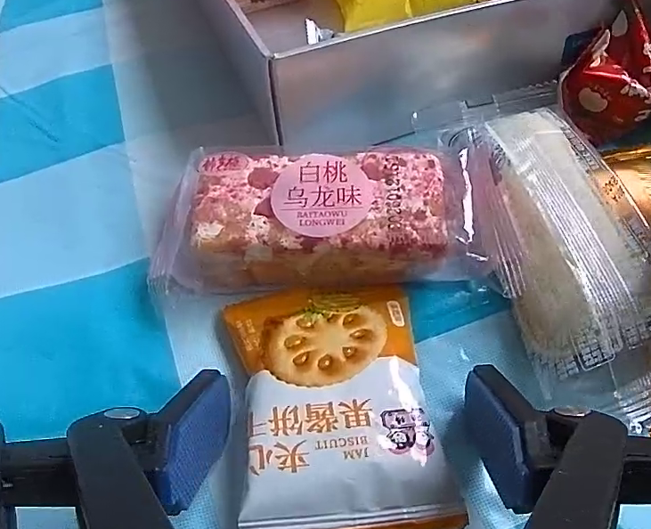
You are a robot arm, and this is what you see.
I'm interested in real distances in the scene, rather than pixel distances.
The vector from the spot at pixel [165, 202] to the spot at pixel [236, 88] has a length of 6.2 cm.
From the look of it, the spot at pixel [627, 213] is 17.2 cm from the camera.
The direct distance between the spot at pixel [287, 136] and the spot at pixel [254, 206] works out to 4.0 cm.
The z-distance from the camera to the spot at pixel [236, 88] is 24.7 cm.
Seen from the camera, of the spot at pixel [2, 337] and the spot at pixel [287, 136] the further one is the spot at pixel [287, 136].
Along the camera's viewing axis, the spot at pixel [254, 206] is 17.7 cm out.
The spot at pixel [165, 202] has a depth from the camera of 21.0 cm.
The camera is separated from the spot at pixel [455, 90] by 21.8 cm.
